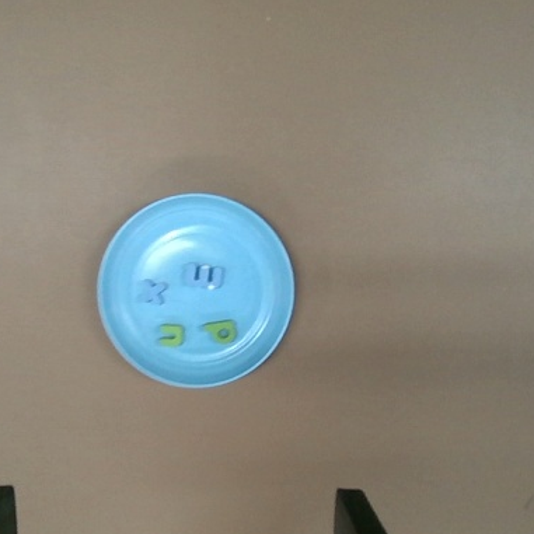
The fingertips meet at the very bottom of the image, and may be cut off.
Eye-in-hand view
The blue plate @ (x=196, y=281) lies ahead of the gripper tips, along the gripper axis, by 0.412 m.
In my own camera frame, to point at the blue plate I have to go up.
